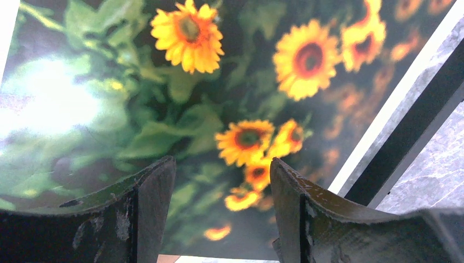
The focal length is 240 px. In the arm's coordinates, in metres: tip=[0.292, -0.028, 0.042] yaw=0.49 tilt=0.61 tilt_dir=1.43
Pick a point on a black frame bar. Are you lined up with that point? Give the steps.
Black frame bar: pixel (440, 98)
Going straight down, the gripper lands at: (207, 141)
Error right in the image ≈ 0.232 m
Error up in the image ≈ 0.017 m
Image right, in the arm's axes = (cos(yaw), sin(yaw)) = (cos(0.49), sin(0.49)) = (0.882, 0.471)
Image up, in the arm's axes = (-sin(yaw), cos(yaw)) = (-0.471, 0.882)
Move = error right * image right + error up * image up = 0.232 * (0.882, 0.471) + 0.017 * (-0.471, 0.882) = (0.197, 0.124) m
Goal = tip + move = (0.292, -0.028) + (0.197, 0.124) = (0.489, 0.096) m
Distance to move = sqrt(0.197^2 + 0.124^2) = 0.233 m
Lined up (within 0.02 m)? 0.233 >= 0.02, so no
